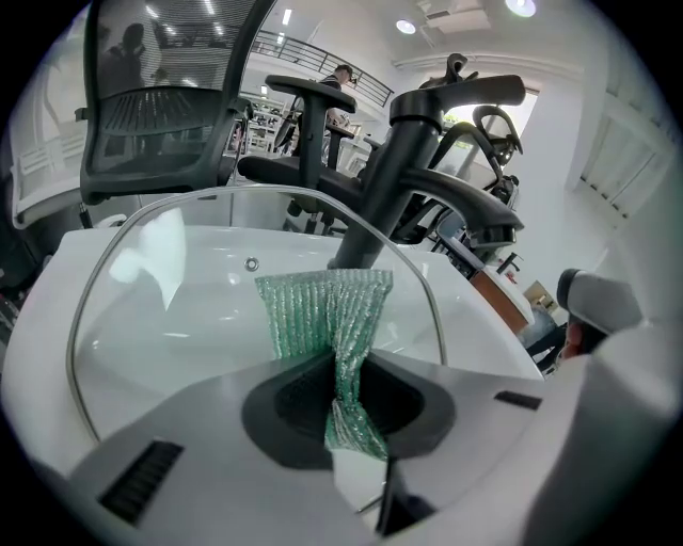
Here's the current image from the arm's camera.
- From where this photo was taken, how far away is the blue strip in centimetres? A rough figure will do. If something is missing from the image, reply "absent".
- absent
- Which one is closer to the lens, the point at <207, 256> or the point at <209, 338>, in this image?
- the point at <209, 338>
